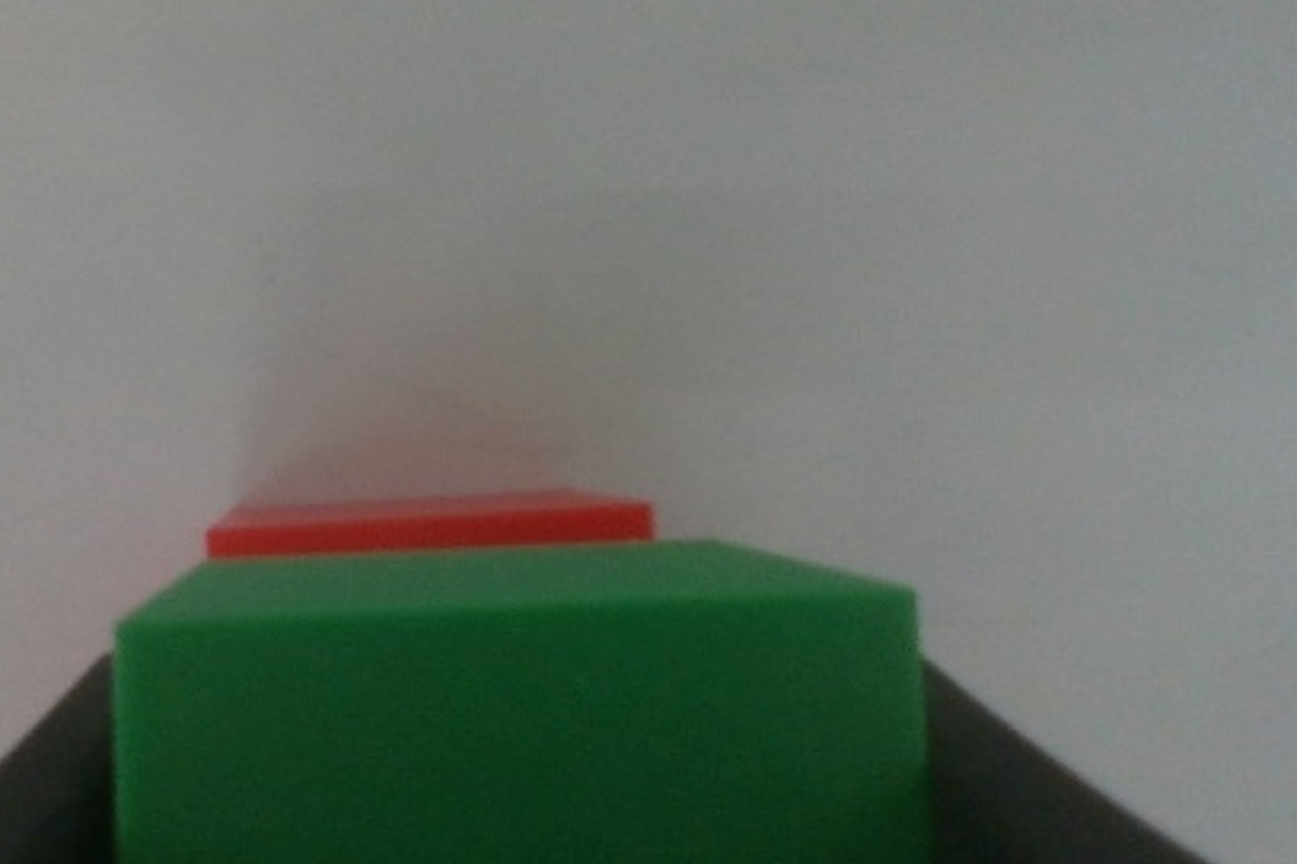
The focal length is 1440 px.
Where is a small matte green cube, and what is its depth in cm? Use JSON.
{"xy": [498, 754], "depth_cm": 10.1}
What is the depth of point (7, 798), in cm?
9.3
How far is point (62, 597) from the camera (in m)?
0.20
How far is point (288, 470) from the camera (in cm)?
20.4
